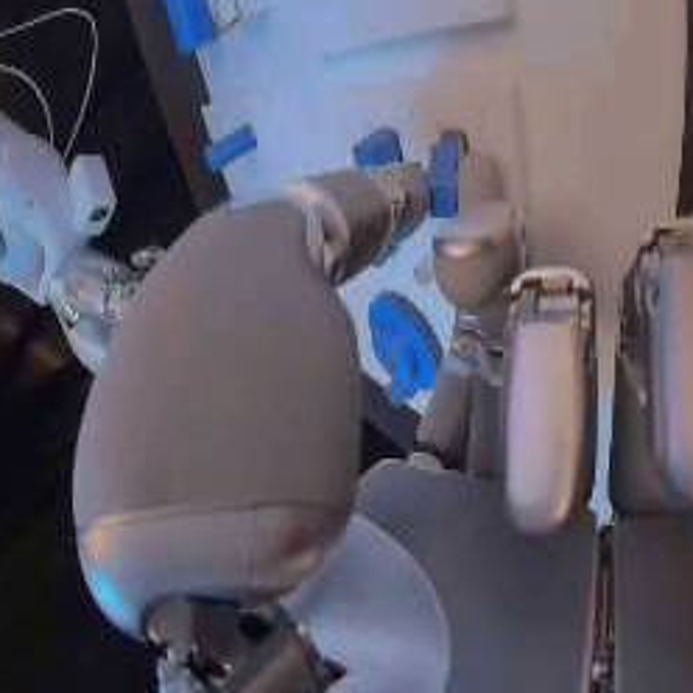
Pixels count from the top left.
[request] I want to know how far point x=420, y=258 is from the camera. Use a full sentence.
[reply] From the lens, point x=420, y=258 is about 18.6 cm away.
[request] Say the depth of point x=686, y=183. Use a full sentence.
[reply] The distance from the camera to point x=686, y=183 is 7.4 cm.
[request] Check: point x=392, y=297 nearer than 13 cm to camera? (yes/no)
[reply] No.
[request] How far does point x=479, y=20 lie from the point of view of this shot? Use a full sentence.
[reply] Point x=479, y=20 lies at roughly 9.1 cm from the camera.
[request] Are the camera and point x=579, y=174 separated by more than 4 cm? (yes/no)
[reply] Yes.
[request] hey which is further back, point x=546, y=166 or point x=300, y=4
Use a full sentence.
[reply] Between point x=546, y=166 and point x=300, y=4, the greater distance from the camera belongs to point x=300, y=4.
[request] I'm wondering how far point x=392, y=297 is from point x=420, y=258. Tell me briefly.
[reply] Straight-line distance, point x=420, y=258 to point x=392, y=297: 5.0 cm.
